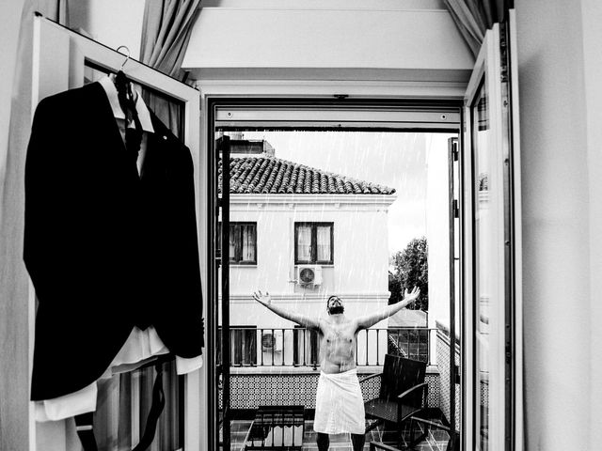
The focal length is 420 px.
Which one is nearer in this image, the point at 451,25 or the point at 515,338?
the point at 515,338

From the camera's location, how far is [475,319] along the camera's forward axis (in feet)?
5.23

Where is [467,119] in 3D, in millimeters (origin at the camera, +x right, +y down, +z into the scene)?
(671, -427, 1681)

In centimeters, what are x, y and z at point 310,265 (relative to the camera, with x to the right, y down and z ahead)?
(16, 65, 680)

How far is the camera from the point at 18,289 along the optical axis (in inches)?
50.1

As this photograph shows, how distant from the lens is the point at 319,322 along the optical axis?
4.06 meters

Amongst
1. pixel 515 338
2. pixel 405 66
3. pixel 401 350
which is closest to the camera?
pixel 515 338

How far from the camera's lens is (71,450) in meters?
1.14

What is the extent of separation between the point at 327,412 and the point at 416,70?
3252 millimetres

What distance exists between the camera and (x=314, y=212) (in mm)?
6805

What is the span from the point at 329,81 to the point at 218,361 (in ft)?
4.27

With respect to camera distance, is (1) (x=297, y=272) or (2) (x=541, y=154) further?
(1) (x=297, y=272)

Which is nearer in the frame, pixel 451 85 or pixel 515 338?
pixel 515 338

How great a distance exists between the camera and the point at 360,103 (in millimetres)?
1808

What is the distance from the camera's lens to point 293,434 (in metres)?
4.41

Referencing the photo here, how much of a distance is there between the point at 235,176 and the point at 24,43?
5697 mm

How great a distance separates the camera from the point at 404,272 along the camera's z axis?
7066 mm

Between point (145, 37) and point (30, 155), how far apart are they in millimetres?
816

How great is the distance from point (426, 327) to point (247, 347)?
2786 millimetres

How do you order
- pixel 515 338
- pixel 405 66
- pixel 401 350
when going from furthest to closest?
pixel 401 350 > pixel 405 66 > pixel 515 338

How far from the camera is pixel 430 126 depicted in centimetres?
197

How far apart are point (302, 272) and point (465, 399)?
5.12 meters

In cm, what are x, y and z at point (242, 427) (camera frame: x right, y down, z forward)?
(-75, 257, 530)
